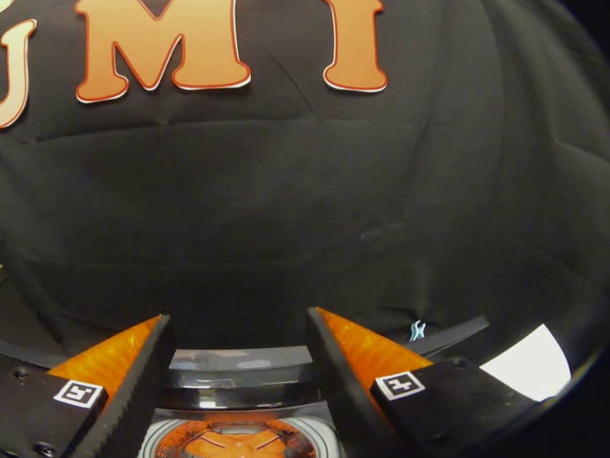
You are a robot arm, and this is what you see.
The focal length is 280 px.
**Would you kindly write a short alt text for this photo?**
Two dark gripper jaws with orange inserts point toward a creased black cloth with large orange letters along the top.

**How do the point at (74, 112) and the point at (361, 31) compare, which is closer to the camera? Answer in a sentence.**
When the point at (74, 112) and the point at (361, 31) are compared by distance to the camera, the closer is the point at (74, 112).

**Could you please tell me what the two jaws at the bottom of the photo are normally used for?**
They are normally used for gripping and picking up objects.

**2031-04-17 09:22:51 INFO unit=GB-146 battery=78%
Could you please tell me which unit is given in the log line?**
The unit is GB-146.

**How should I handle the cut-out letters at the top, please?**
Gently, by the edges, without bending them.

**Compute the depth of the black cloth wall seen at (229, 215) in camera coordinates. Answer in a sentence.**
From where the picture was taken, the black cloth wall seen at (229, 215) is about 24.8 in away.

